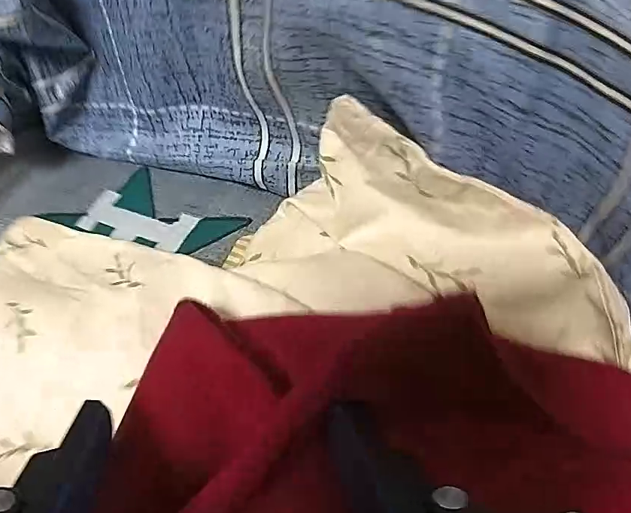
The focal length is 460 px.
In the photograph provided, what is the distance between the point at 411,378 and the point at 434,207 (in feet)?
0.206

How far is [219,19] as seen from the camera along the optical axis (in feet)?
0.500

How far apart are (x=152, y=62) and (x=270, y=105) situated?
0.056 m

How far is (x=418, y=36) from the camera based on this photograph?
0.422 feet

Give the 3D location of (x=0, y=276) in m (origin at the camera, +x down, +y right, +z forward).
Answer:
(0.007, -0.135, 0.167)

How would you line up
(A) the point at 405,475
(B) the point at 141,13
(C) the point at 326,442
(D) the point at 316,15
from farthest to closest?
1. (B) the point at 141,13
2. (D) the point at 316,15
3. (C) the point at 326,442
4. (A) the point at 405,475

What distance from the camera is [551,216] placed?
148 mm

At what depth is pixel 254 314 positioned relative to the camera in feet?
0.492

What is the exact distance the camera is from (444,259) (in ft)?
0.527

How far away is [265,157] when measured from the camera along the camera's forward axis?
0.653 feet

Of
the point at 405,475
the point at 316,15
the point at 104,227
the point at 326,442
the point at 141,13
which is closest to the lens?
the point at 405,475

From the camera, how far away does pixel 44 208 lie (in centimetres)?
20.0

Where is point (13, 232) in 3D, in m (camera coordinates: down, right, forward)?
(-0.014, -0.142, 0.186)

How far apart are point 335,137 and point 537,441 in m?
0.125

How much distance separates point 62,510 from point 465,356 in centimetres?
11.3

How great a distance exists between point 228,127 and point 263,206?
0.039 meters

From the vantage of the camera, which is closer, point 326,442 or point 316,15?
point 326,442

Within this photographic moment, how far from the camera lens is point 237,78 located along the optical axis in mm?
170

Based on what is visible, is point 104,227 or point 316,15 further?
point 104,227

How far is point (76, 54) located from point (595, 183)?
0.225 metres

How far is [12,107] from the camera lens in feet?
0.596

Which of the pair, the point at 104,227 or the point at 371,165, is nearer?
the point at 371,165

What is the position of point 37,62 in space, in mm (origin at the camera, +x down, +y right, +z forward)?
(-98, -128, 180)
